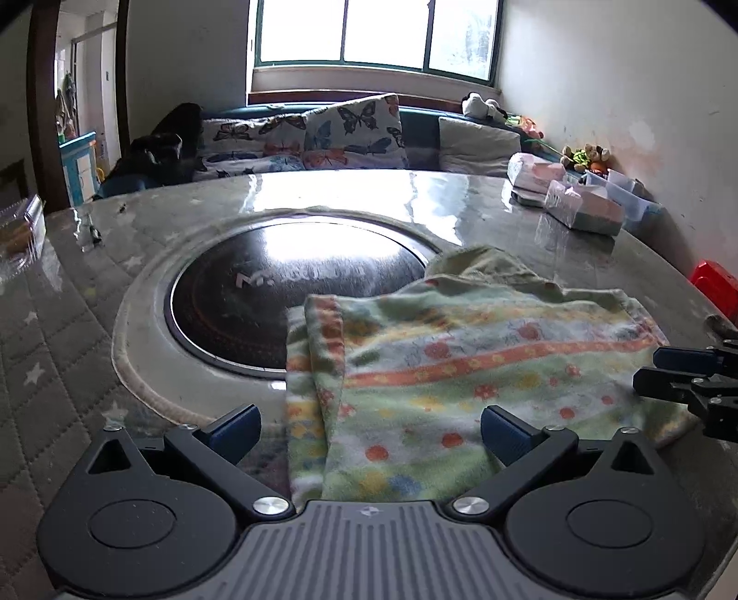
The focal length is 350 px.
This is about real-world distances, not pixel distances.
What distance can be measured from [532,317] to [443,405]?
10.2 centimetres

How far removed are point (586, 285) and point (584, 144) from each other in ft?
7.084

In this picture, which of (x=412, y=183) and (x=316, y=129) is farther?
(x=316, y=129)

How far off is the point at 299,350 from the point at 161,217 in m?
0.331

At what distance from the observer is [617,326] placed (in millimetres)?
238

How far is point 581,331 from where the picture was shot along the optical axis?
0.220 metres

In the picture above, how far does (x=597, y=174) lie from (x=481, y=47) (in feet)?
6.014

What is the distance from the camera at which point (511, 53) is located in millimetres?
2085

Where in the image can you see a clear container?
[19, 236]

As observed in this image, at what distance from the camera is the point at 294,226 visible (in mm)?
365

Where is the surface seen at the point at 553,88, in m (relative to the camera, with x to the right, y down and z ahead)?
(1.334, -1.730, 1.807)

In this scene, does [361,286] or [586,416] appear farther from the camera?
[361,286]

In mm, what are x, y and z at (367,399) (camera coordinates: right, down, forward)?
(-2, 37, 167)

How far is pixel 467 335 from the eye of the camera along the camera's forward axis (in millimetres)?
205

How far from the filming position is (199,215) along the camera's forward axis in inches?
15.03

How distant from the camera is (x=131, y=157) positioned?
105.6 cm

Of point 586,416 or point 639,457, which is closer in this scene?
point 639,457

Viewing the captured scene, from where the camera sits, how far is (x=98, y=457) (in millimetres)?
66

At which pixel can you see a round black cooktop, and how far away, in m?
(286, 286), 0.274 m
